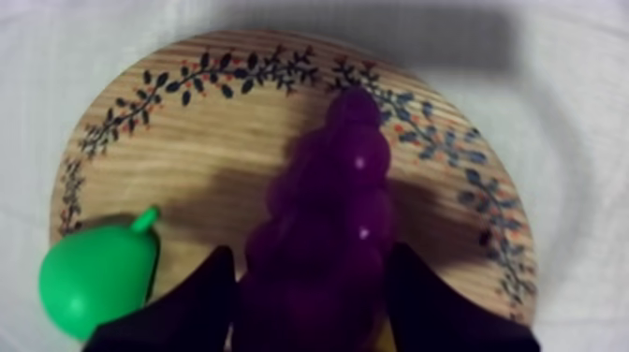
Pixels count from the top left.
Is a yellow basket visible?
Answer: no
Along the viewing direction, how far away is the point at column 445, row 204?
Answer: 15.7 centimeters
At which pixel can you see the grapes, and how far away, in cm?
Answer: column 340, row 179, 11.7 centimeters
Locate the board and estimate the distance from the camera (cm).
Answer: column 206, row 168, 17.6 centimeters
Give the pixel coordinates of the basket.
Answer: I can't tell, because I don't see any basket.
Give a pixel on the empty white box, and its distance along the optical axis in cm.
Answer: I don't see the empty white box anywhere in the frame.
From where this photo was taken, how far away is the point at column 153, row 120?
Answer: 17.2 centimeters
